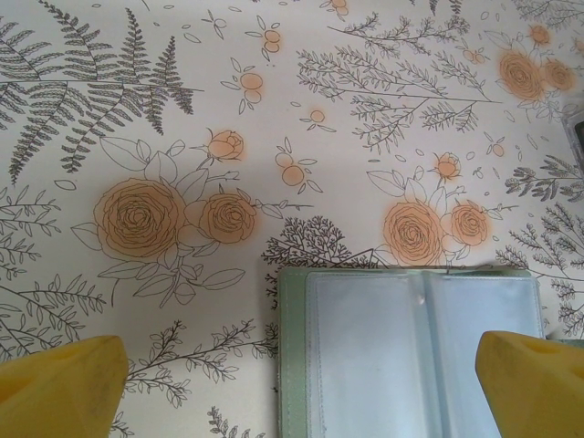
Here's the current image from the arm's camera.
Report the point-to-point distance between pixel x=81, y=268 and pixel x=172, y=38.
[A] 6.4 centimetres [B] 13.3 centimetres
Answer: [B]
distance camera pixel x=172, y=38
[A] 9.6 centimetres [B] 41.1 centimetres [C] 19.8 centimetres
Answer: [C]
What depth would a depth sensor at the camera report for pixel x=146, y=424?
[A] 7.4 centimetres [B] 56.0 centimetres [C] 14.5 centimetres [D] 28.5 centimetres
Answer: [C]
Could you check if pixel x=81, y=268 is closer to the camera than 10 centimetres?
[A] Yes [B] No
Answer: [B]
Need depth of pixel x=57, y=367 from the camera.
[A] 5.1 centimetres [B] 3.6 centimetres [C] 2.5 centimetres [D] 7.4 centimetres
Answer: [D]
